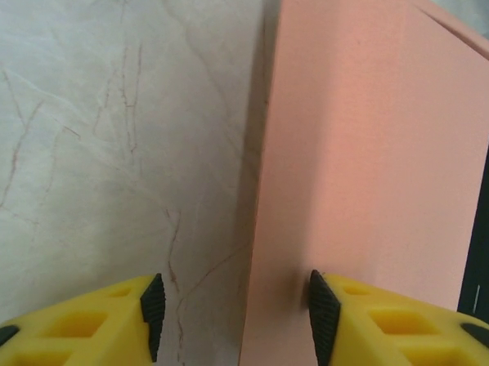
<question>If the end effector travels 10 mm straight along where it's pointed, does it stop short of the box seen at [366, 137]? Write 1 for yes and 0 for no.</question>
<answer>1</answer>
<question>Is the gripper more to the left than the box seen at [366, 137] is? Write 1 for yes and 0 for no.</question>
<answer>1</answer>
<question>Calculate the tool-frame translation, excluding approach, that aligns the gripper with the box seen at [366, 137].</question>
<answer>right: 38 mm, up: 40 mm</answer>
